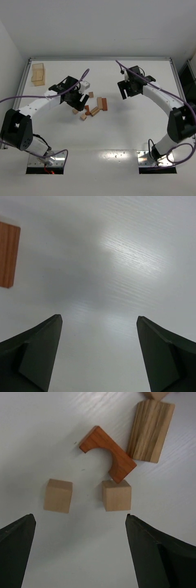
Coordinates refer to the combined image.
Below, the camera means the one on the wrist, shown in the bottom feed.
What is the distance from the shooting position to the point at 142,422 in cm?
19.6

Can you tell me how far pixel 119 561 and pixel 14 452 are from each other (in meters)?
0.213

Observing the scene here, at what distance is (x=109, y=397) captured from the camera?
206 mm

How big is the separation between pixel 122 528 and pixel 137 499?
0.156 feet

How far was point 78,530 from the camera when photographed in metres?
0.257

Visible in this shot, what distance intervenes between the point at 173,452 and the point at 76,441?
11.9 centimetres

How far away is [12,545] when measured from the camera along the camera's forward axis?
0.101m

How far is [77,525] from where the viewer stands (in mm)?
254

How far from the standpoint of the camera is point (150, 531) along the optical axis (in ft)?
0.341

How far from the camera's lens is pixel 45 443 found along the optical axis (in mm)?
214

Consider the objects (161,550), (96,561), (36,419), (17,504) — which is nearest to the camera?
(161,550)

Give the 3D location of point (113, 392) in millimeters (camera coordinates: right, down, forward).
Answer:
(16, -106, 205)

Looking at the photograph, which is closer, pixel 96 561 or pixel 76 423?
pixel 76 423

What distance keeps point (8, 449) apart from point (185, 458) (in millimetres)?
216

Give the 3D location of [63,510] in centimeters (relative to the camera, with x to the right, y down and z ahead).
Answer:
(-4.1, 2.4, 21.4)

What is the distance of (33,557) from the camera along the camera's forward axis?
0.866ft

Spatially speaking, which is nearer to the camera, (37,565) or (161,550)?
(161,550)
